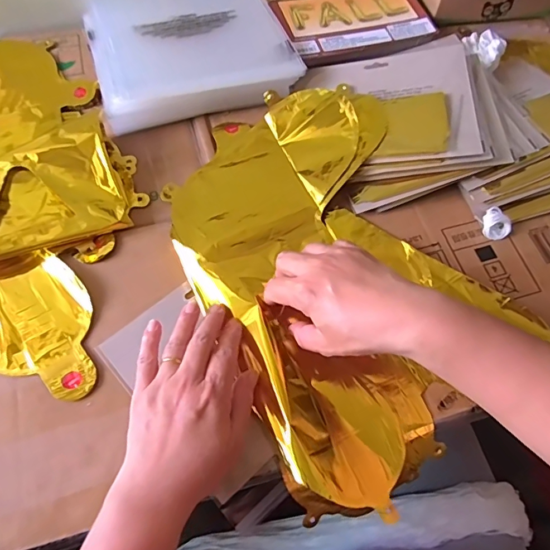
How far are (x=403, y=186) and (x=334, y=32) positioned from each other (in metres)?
0.25

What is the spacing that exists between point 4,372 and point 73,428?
0.270ft

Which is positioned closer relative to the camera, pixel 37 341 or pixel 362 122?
pixel 37 341

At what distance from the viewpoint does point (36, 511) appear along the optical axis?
0.34 m

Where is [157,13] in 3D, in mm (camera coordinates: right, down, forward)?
(-148, -329, 570)

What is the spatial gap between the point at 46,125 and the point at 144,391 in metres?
0.34

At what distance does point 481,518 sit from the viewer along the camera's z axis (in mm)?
499

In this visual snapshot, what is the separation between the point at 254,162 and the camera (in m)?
0.48

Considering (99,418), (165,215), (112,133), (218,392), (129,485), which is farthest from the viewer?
(112,133)

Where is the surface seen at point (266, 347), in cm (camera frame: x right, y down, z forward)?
(-0.7, 6.1, 38.1)

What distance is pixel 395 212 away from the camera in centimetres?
46.5

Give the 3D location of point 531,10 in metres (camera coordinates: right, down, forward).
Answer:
(0.356, -0.365, 0.620)

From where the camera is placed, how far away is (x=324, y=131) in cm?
47.4

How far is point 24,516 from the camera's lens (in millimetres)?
334

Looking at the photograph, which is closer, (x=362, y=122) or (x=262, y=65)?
(x=362, y=122)

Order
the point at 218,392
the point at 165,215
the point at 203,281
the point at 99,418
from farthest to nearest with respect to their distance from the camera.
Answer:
1. the point at 165,215
2. the point at 203,281
3. the point at 99,418
4. the point at 218,392

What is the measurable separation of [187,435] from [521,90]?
0.53 metres

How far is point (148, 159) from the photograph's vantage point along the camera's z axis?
0.49 meters

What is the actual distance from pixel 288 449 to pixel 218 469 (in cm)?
5.7

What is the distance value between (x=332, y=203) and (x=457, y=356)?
8.64 inches

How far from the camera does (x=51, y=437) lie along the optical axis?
1.167 feet

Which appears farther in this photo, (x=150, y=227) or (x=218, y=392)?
(x=150, y=227)

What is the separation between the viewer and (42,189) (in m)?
0.44
